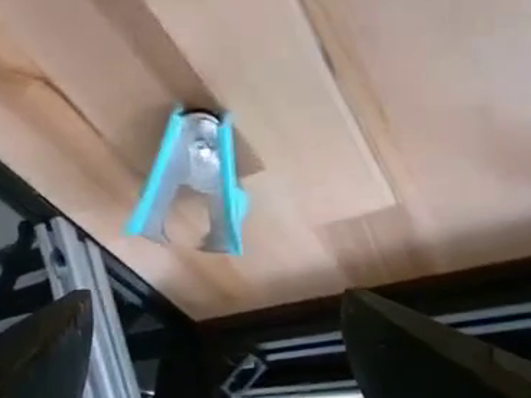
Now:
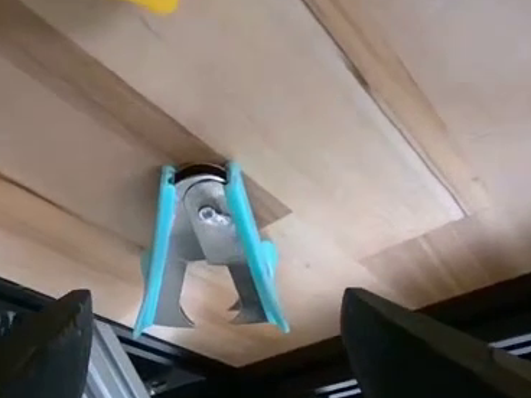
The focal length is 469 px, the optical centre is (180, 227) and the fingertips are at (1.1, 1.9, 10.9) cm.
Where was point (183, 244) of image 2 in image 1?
[176, 171]
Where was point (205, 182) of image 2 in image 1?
[204, 120]
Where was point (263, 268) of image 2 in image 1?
[233, 208]
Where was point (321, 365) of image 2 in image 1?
[267, 326]
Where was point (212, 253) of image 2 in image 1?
[197, 181]
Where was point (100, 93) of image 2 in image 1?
[143, 35]
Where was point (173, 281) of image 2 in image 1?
[162, 202]
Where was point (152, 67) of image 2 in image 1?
[185, 18]
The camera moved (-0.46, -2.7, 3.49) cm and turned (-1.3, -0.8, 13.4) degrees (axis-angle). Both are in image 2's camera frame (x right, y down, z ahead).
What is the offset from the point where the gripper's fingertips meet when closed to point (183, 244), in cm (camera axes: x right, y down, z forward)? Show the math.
In image 1: (176, 171)
Lens distortion: small
Corrected for the turn = (176, 171) rotated by (1.3, 0.8, -13.4) degrees = (168, 162)
Parallax in y = 162 - 244 = -82 px
Pixels from centre = 162 - 227 = -65 px
Depth = (focal length · move down - pixels from centre · move ahead) / parallax = (469 · (-2.7) - (-65) · 3.49) / (-82) = (-1266.3 - (-226.85)) / (-82) = -1039.45 / (-82) = 12.7 cm
Right of the camera = (x - centre x) · depth / focal length = (183 - 180) · 12.7 / 469 = 0.1 cm
Down from the camera = (y - centre y) · depth / focal length = (244 - 227) · 12.7 / 469 = 0.5 cm
Offset = (right, down, depth) - fingertips = (0.1, 0.5, 12.7) - (1.1, 1.9, 10.9) = (-1.0, -1.4, 1.8) cm
Would the fingertips close on that exact spot? no
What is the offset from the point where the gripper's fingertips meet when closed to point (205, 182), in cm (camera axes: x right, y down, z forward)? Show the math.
In image 1: (204, 120)
Lens distortion: small
Corrected for the turn = (204, 120) rotated by (1.3, 0.8, -13.4) degrees = (184, 105)
Parallax in y = 105 - 182 = -77 px
Pixels from centre = 105 - 227 = -122 px
Depth = (focal length · move down - pixels from centre · move ahead) / parallax = (469 · (-2.7) - (-122) · 3.49) / (-77) = (-1266.3 - (-425.78)) / (-77) = -840.52 / (-77) = 10.9 cm
Right of the camera = (x - centre x) · depth / focal length = (205 - 180) · 10.9 / 469 = 0.6 cm
Down from the camera = (y - centre y) · depth / focal length = (182 - 227) · 10.9 / 469 = -1.0 cm
Offset = (right, down, depth) - fingertips = (0.6, -1.0, 10.9) - (1.1, 1.9, 10.9) = (-0.5, -2.9, 0.0) cm
Would the fingertips close on that exact spot? no
